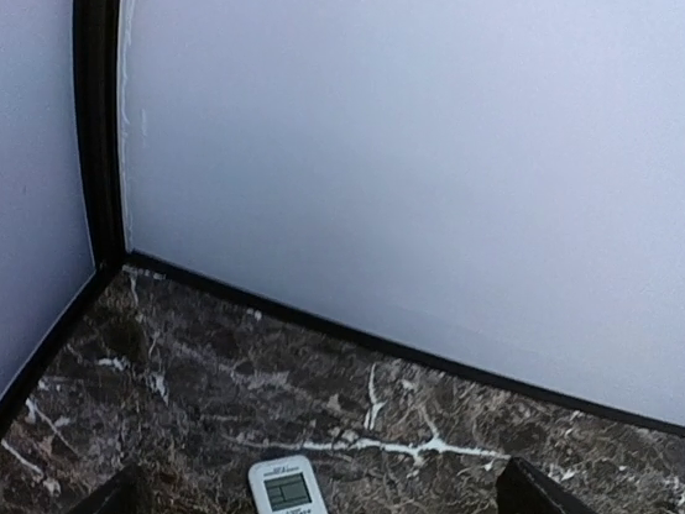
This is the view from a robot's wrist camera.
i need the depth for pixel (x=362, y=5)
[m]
0.268 meters
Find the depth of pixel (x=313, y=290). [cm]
43.8 centimeters
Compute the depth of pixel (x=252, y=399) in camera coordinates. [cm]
34.9 centimeters
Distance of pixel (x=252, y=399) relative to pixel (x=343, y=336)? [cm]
12.4 centimeters
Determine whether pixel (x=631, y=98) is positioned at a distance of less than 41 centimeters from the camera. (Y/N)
Y
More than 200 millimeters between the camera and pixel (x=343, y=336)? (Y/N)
Y
